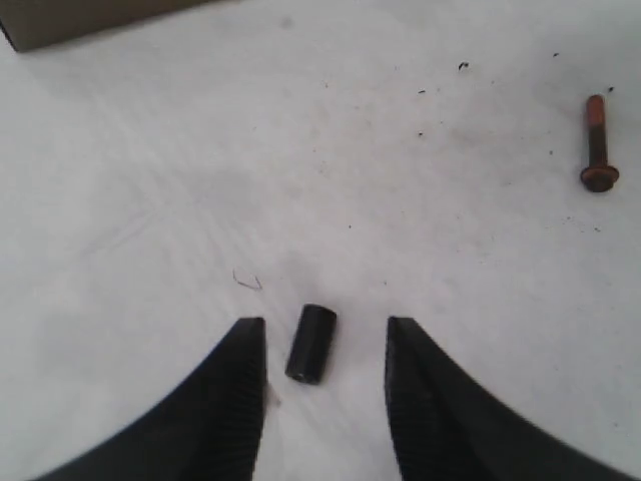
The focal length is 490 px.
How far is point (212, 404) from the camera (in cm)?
7.9
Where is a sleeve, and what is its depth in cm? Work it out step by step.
Position in the image: (311, 344)
Edge pixels: (301, 383), (322, 306)
Apparent size = sqrt((322 - 301)^2 + (383 - 306)^2) = 80 px
Real size: about 3.7 cm
Depth = focal length * real size / apparent size = 490 * 3.7 / 80 = 22.7 cm
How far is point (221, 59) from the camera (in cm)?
31.0
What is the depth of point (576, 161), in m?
0.31
